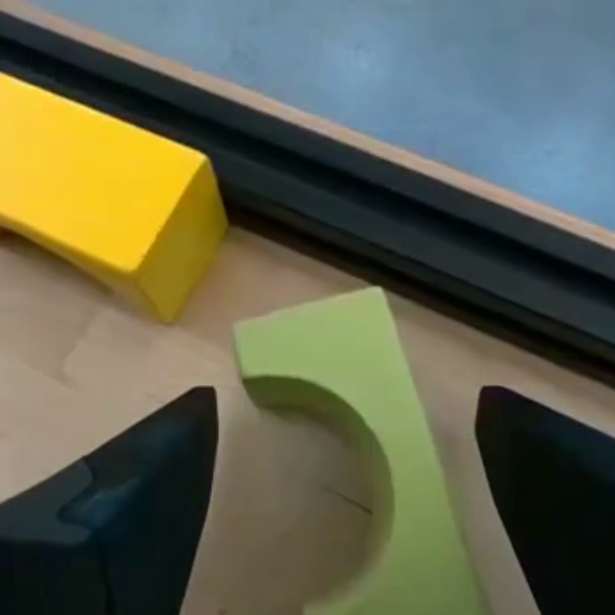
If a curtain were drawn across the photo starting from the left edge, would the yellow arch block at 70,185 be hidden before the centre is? yes
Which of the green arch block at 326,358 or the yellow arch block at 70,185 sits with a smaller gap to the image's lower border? the green arch block
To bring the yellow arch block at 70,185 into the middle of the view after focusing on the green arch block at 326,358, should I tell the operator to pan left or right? left
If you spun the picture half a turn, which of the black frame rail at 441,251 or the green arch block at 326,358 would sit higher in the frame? the green arch block
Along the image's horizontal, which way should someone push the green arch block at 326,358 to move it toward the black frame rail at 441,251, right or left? right
